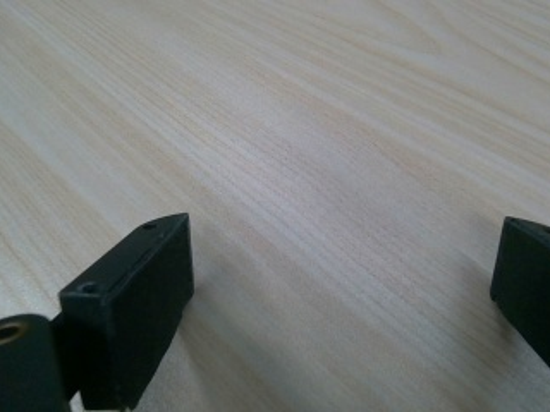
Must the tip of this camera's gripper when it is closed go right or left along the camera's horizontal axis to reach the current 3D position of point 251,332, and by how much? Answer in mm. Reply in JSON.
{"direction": "left", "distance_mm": 24}

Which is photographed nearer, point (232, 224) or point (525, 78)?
point (232, 224)

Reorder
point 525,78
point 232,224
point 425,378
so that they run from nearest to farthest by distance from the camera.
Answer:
point 425,378 < point 232,224 < point 525,78

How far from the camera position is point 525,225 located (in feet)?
0.250

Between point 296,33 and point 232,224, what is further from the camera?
point 296,33

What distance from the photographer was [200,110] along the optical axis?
0.136 m

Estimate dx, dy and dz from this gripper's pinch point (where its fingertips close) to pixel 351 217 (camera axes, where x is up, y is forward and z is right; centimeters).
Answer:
(0.3, 0.0, 0.5)

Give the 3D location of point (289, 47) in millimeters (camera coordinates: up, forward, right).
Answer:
(64, 149, 6)

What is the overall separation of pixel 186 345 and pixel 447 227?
0.080 meters

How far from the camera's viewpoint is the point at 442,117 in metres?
0.127

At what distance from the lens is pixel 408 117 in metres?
0.128

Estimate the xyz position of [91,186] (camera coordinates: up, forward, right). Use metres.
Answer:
(0.006, 0.123, -0.058)

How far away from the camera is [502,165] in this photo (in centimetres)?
11.6

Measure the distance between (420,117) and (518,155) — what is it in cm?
3.4

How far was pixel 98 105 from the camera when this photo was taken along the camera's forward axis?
0.460 ft

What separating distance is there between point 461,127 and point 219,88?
0.290 feet

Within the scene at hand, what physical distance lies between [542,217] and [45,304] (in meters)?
0.144

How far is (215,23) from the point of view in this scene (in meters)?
0.160

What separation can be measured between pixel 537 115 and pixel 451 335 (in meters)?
0.087

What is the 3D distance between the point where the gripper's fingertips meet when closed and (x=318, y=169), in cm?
2.1

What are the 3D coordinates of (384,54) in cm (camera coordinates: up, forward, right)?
(6.0, 14.4, 4.3)

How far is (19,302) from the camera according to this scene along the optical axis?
0.106 meters

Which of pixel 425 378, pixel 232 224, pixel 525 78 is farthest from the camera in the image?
pixel 525 78

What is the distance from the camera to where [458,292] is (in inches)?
3.85

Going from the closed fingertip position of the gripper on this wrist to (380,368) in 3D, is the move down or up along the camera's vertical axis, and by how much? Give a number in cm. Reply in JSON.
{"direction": "down", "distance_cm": 3.4}

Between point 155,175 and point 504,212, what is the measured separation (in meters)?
0.110
